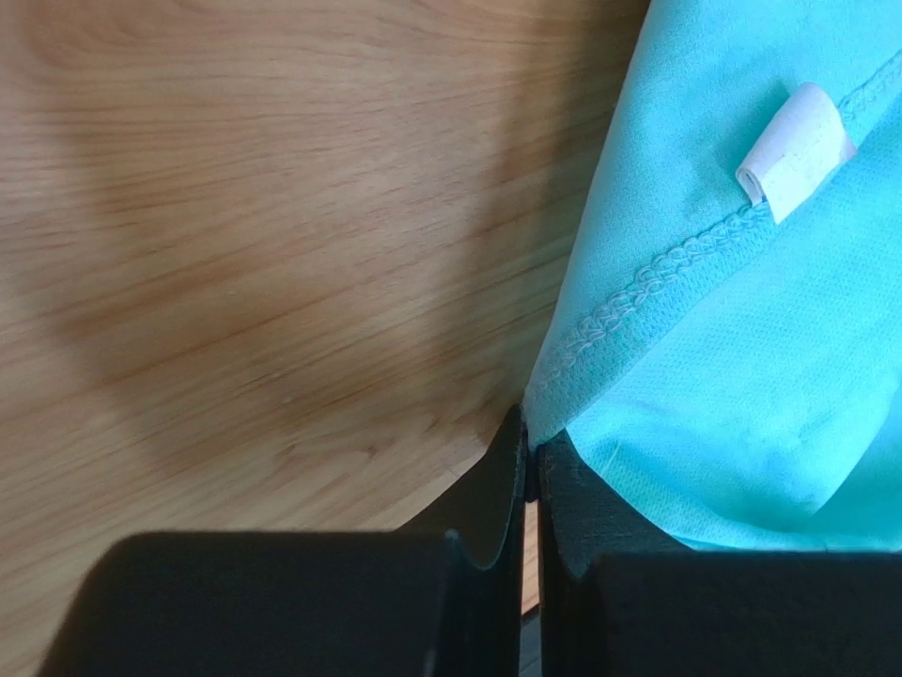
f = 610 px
Query: From end to end, how long is the white label at (795, 148)?
Result: About 2.4 cm.
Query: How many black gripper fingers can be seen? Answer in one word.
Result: Two
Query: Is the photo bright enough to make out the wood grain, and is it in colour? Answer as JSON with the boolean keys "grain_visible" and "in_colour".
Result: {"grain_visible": true, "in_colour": true}
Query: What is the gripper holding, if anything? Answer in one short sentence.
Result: The gripper is pinching the edge of a turquoise piece of fabric.
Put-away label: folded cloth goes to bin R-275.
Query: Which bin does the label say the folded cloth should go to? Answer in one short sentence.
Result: The folded cloth should go to bin R-275.
